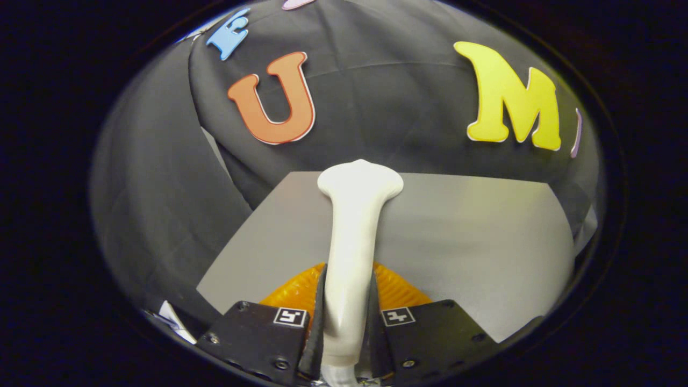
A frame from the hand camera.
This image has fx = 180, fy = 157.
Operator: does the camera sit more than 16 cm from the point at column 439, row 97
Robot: Yes
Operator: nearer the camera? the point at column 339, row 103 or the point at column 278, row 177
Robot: point at column 339, row 103
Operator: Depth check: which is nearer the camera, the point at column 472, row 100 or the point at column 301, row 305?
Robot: point at column 301, row 305
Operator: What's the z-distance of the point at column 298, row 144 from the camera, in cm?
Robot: 42.1
